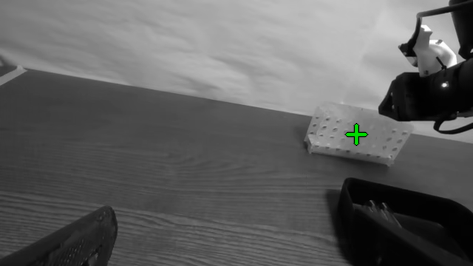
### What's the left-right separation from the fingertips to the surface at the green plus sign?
22.1 centimeters right

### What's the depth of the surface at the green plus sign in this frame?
46.4 centimeters

